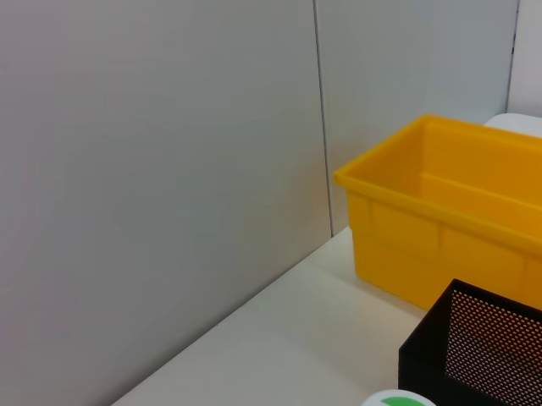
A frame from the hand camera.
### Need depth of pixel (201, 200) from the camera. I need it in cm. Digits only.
41.0

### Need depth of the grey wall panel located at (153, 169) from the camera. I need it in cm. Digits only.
36.9

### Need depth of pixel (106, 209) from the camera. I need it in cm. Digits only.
35.3

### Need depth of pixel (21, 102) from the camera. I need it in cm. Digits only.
29.4

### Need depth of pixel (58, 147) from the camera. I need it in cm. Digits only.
31.6

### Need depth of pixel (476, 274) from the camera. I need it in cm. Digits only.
37.8

